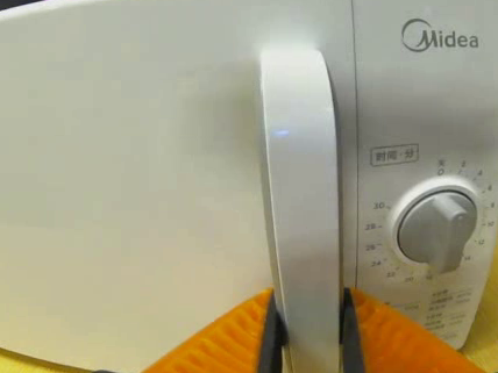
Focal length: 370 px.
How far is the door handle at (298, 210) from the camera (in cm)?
10.6
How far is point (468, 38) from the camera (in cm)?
12.9
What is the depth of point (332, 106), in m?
0.10
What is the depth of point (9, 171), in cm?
12.3
